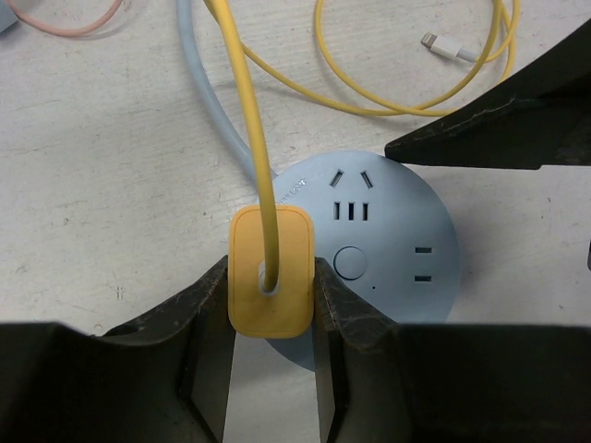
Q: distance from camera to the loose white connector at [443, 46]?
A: 19.7 cm.
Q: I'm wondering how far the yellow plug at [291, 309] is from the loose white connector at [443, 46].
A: 17.1 cm.
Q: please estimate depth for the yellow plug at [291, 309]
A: 11.6 cm.
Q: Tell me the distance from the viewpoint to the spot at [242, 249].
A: 11.6 cm.
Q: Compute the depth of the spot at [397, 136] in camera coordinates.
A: 19.4 cm.
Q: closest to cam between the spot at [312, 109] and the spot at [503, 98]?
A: The spot at [503, 98].
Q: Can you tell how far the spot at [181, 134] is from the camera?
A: 18.6 cm.
